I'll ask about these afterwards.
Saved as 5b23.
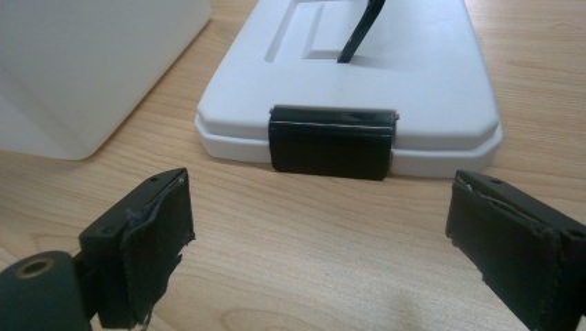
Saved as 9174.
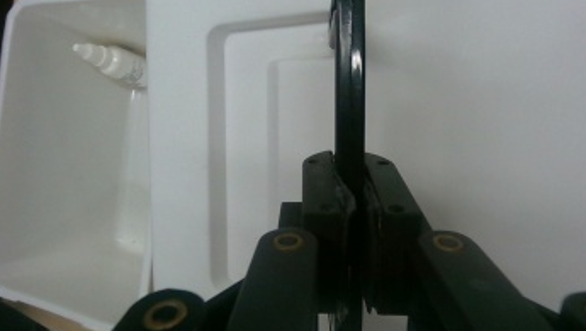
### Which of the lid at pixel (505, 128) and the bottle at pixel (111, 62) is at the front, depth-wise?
lid

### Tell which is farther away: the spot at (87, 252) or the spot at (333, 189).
spot at (87, 252)

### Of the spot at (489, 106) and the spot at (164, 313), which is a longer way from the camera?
spot at (489, 106)

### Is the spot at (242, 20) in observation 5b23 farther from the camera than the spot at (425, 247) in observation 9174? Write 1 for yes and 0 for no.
1

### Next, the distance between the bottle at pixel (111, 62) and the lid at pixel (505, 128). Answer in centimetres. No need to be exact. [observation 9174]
35

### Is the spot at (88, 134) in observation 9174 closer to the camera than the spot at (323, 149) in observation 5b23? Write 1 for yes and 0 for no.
0

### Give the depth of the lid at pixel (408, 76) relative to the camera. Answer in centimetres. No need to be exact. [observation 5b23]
18

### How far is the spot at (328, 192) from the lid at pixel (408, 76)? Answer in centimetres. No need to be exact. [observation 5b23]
8

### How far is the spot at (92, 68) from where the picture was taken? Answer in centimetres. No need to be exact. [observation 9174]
37

